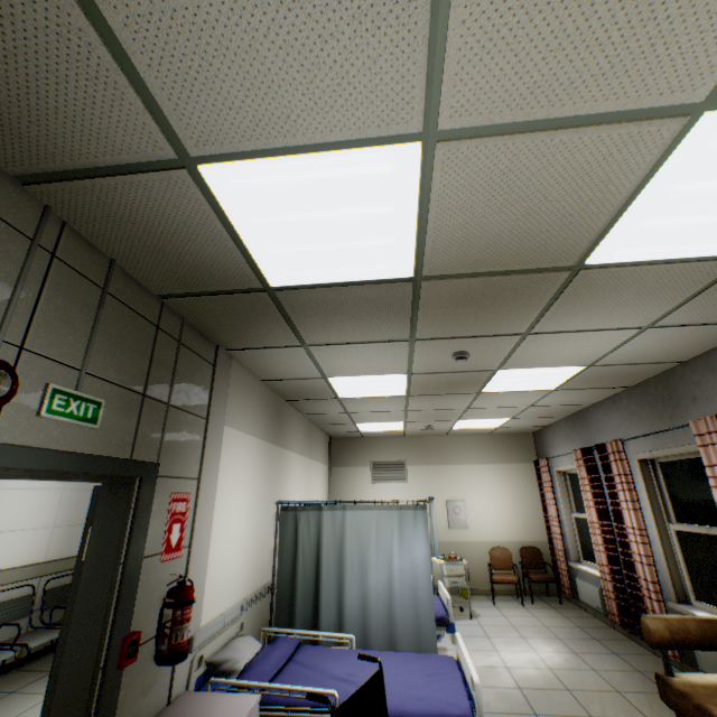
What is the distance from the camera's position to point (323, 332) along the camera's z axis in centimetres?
310

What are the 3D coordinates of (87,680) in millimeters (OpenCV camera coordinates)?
(-1395, 1661, 1849)

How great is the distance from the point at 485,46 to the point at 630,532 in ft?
19.3

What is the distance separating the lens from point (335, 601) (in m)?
4.06

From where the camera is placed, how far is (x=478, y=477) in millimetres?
8258

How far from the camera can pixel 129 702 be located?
2.08m

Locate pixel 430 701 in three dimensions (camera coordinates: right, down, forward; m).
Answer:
(0.50, 2.39, 2.50)

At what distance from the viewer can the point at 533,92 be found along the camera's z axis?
1.26 metres

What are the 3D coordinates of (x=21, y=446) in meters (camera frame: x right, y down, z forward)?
(-1.44, 0.38, 1.53)

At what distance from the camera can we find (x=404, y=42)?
1.12 metres

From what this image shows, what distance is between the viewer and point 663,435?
4.30 meters

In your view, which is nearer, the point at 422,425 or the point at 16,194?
the point at 16,194

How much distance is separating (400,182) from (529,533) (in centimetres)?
844

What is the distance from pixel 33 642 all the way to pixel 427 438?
23.6 ft

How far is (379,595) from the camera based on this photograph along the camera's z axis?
158 inches

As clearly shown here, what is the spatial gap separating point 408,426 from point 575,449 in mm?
2988

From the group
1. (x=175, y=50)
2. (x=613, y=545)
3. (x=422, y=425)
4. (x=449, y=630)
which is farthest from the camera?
(x=422, y=425)

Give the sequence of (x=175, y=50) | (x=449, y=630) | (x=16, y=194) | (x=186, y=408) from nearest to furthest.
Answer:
(x=175, y=50) < (x=16, y=194) < (x=186, y=408) < (x=449, y=630)

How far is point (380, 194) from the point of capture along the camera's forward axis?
1.68 m

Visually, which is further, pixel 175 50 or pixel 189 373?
pixel 189 373

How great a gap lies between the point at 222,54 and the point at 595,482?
6.66 metres

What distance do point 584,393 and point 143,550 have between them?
216 inches

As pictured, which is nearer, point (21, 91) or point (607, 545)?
point (21, 91)
